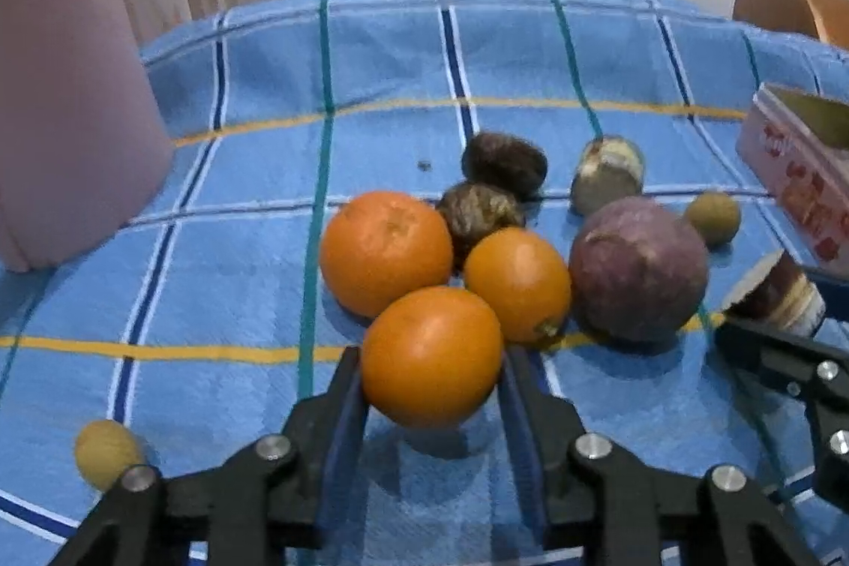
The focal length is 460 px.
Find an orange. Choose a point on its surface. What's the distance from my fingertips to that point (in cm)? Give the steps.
Where the fingertips would meet: at (433, 364), depth ≈ 13.1 cm
Orange: at (386, 244), depth ≈ 14.5 cm
Ahead = object depth - fingertip depth = 14.5 - 13.1 = 1.4 cm
Right of the fingertips ≈ -1.5 cm
Down from the fingertips ≈ -3.5 cm
Straight-line distance = sqrt(ahead^2 + right^2 + down^2) = sqrt(1.4^2 + (-1.5)^2 + (-3.5)^2) = 4.1 cm
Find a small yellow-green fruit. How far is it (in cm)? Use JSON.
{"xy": [715, 214], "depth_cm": 18.0}
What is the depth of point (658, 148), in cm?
24.0
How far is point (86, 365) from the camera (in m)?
0.14
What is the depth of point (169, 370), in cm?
14.4
